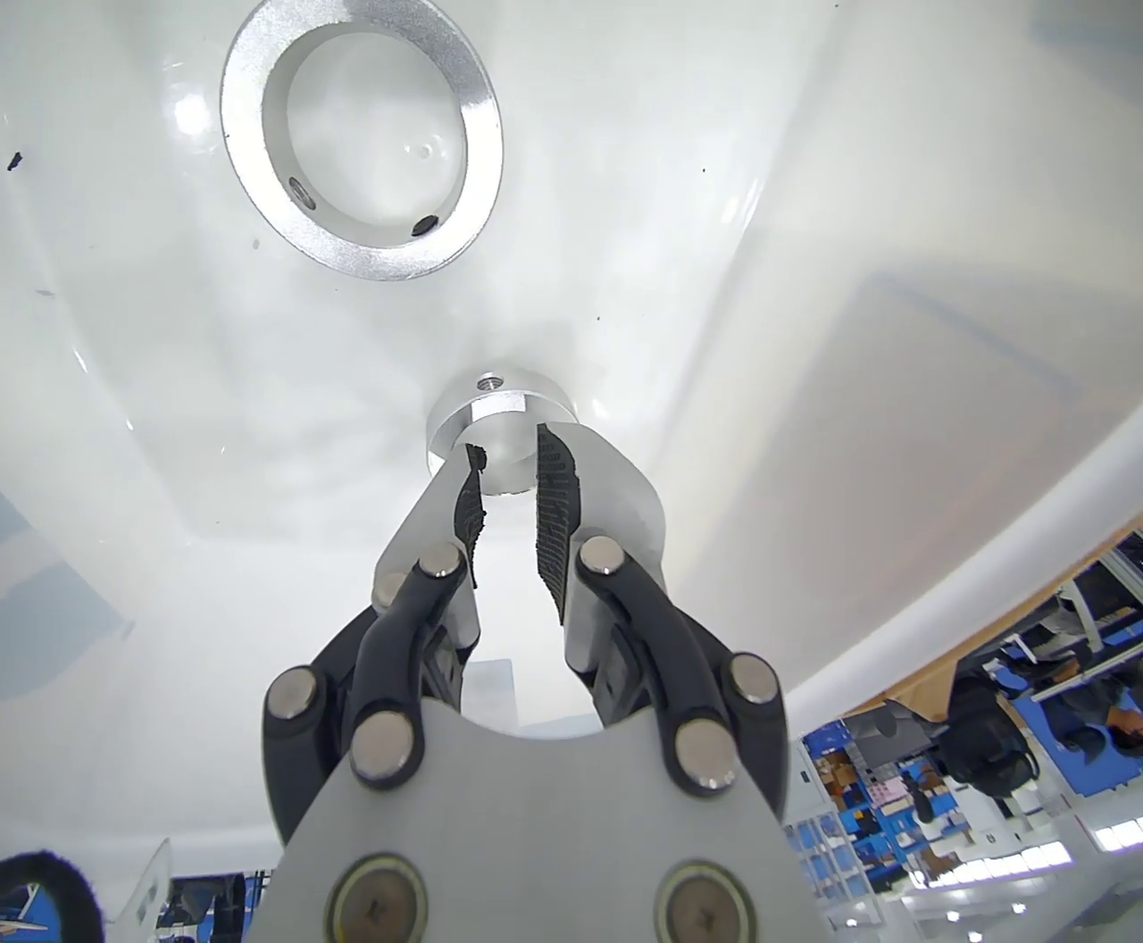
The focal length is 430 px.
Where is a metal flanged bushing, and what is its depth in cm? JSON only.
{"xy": [279, 34], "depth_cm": 6.5}
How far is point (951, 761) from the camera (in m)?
2.47
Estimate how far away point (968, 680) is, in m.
2.52
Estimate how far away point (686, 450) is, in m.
0.17
